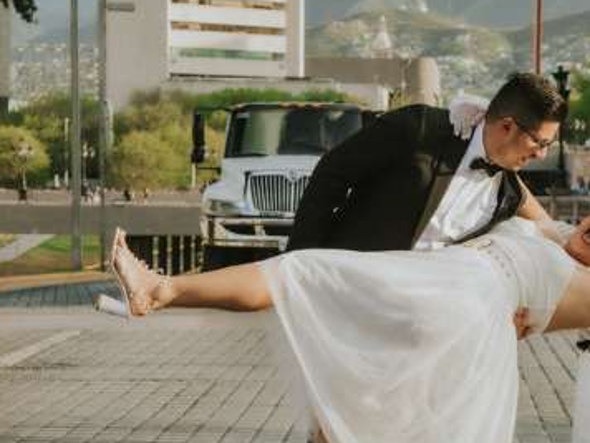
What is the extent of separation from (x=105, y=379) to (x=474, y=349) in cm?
844

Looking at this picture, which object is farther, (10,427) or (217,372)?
(217,372)

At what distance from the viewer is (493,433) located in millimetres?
5672

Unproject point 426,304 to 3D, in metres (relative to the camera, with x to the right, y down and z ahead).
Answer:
(0.42, 0.27, 5.62)

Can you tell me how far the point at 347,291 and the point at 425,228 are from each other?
0.54 metres

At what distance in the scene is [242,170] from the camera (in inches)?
1061

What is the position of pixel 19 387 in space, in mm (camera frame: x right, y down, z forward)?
(-2063, 1241, 13175)

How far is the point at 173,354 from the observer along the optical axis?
52.5 feet

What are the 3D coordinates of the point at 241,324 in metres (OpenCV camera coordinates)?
(-0.61, 1.17, 19.99)

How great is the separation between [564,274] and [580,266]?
10cm

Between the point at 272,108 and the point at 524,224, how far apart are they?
2208cm

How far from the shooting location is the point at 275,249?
86.9ft

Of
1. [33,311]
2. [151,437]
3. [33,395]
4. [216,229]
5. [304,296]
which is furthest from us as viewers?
[216,229]

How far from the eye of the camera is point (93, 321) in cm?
2000

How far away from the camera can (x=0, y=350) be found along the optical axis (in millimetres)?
16119

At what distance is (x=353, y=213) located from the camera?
607 centimetres

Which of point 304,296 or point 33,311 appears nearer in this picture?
point 304,296

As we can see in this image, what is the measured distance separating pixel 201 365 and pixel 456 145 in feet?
29.9

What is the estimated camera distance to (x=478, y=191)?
19.9 feet

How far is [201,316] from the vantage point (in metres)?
21.0

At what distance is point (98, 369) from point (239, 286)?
30.1 ft

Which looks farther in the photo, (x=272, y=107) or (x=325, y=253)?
(x=272, y=107)

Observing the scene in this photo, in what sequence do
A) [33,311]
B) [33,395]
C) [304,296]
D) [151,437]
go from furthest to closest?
[33,311], [33,395], [151,437], [304,296]
